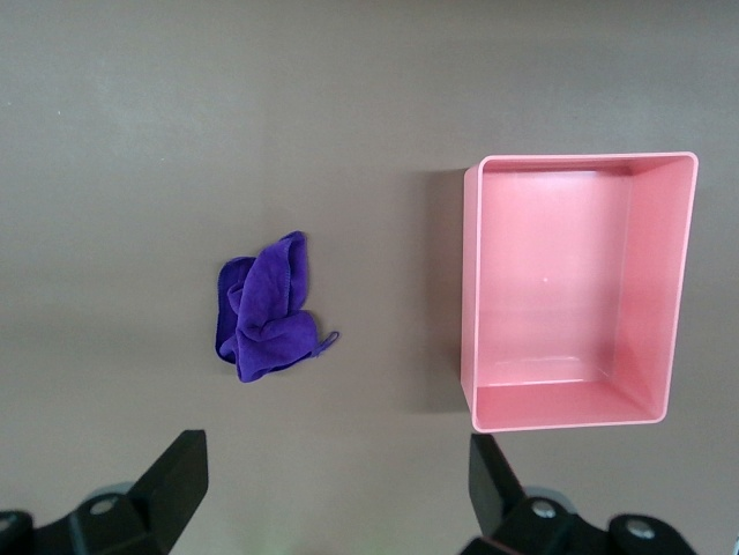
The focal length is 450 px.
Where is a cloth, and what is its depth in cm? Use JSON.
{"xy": [266, 334], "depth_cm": 54.3}
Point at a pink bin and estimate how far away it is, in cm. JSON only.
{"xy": [575, 239], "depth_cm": 59.1}
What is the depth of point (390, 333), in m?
0.610
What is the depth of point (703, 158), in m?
0.578
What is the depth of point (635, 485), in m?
0.675
